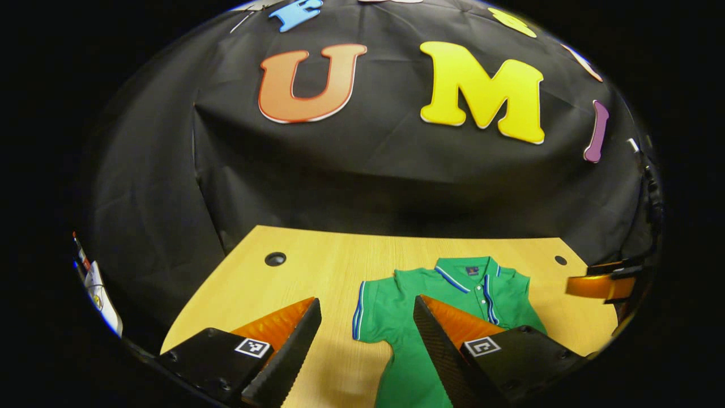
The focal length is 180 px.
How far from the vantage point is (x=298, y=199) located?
446 millimetres

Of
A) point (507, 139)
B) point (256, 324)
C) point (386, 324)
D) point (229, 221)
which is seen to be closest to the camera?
point (256, 324)

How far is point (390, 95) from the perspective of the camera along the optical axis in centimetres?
31.9

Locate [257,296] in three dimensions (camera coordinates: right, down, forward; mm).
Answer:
(-190, 188, 257)

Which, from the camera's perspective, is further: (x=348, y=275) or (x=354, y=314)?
(x=348, y=275)

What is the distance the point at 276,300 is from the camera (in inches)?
10.22

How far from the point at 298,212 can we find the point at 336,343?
36.9 cm

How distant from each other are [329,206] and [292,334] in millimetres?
389

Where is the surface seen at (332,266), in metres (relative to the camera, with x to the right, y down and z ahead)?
(-0.060, 0.142, 0.361)

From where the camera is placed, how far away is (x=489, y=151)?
337 millimetres

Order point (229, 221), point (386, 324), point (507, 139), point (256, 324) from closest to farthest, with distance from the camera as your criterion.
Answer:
point (256, 324), point (386, 324), point (507, 139), point (229, 221)

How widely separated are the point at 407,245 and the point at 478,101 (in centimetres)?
44.1

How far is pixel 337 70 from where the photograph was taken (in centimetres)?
29.5

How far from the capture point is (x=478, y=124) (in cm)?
31.4

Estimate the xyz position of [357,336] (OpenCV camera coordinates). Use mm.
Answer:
(-5, 219, 206)

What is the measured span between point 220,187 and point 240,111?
262 millimetres

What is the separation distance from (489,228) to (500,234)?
0.223 feet

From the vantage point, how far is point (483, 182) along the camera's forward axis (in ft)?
1.236

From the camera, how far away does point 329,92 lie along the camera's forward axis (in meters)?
0.321

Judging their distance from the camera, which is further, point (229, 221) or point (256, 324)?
point (229, 221)

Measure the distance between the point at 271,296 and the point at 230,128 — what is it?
1.539 feet

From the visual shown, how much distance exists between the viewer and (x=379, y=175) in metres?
0.402

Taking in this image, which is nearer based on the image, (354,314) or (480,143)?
(354,314)
